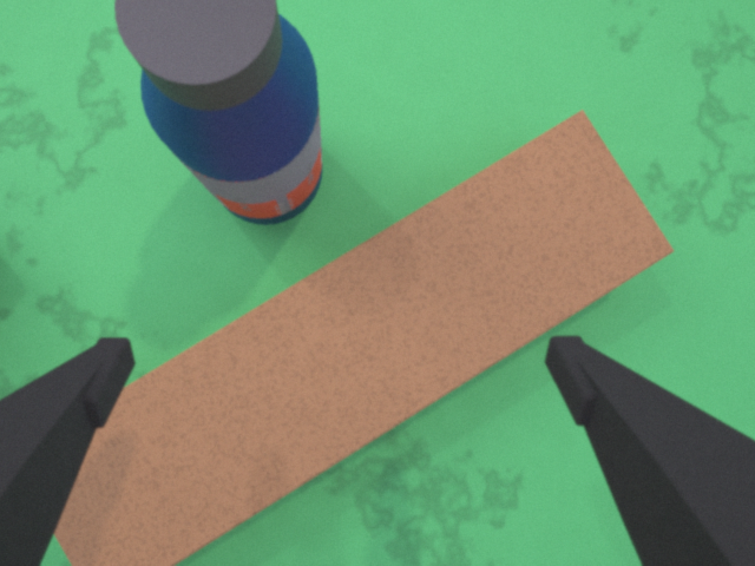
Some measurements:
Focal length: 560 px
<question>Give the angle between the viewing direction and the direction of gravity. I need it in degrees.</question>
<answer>6</answer>
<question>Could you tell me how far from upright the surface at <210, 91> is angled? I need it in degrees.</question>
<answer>0</answer>
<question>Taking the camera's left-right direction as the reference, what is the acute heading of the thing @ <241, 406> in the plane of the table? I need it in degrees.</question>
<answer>32</answer>
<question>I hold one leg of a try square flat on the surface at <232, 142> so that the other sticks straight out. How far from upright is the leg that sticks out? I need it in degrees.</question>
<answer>68</answer>
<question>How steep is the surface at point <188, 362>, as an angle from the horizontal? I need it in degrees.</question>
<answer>0</answer>
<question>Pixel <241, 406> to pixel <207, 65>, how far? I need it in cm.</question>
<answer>10.9</answer>
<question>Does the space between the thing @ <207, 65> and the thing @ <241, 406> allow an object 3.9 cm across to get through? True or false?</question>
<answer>false</answer>
